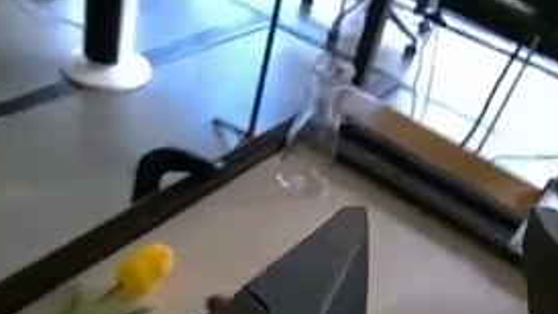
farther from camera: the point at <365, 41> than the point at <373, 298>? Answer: Yes.
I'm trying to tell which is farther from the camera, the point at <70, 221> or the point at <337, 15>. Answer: point at <337, 15>
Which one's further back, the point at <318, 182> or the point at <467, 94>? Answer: point at <467, 94>
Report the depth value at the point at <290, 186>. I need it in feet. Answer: 2.3
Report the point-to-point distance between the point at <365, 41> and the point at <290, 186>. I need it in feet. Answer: 5.7
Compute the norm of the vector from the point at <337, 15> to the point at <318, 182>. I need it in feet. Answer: 8.2
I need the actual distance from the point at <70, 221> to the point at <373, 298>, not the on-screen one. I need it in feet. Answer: 4.4
